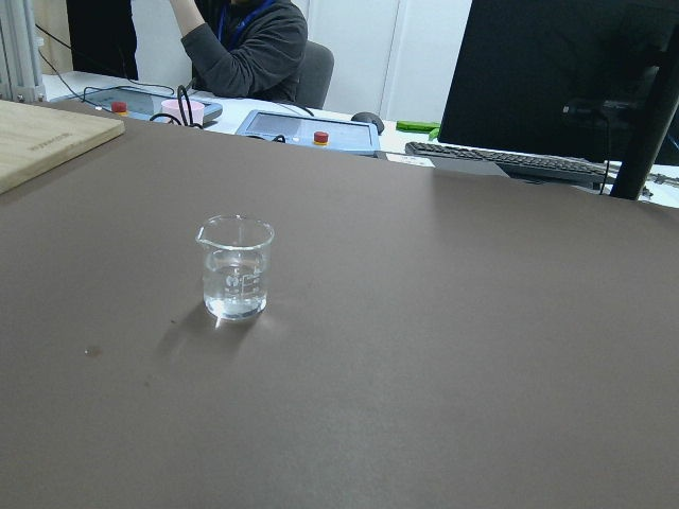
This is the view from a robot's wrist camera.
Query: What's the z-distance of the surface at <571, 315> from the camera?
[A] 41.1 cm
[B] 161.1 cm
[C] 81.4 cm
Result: [A]
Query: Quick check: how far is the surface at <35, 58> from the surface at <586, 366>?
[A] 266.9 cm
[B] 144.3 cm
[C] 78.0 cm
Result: [C]
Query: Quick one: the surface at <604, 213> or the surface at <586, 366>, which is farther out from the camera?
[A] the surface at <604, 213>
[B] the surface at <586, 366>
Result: [A]
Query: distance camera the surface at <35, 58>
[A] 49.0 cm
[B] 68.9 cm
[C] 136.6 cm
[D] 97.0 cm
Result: [B]
